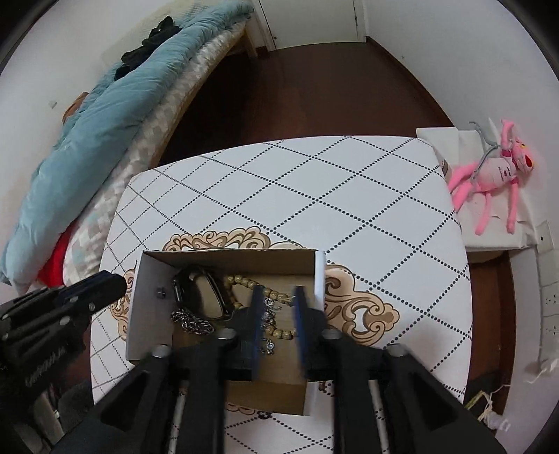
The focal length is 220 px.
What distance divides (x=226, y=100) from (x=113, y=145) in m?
1.077

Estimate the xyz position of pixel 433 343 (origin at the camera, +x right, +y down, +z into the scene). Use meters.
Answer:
(0.151, 0.103, 0.150)

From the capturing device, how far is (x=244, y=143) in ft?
3.131

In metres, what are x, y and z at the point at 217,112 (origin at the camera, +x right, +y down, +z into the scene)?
(-0.371, -0.768, 1.134)

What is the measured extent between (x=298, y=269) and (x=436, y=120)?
44.91 inches

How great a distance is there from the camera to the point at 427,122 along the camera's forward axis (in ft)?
2.518

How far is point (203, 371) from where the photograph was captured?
0.189ft

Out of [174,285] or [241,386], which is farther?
[174,285]

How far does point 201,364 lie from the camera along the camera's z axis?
0.061 m

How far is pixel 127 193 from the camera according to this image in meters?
0.350

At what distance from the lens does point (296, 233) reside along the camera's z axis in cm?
23.0

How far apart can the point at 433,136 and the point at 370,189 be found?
531 millimetres

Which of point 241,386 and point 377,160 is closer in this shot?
point 241,386

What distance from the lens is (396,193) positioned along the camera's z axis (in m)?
0.217

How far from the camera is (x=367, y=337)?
173mm

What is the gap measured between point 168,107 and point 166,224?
0.465m

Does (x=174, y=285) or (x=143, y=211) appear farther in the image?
(x=143, y=211)

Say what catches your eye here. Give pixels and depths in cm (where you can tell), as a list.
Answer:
- pink plush toy (496, 175)
- dark little ring (265, 416)
- black watch (201, 292): 22.7 cm
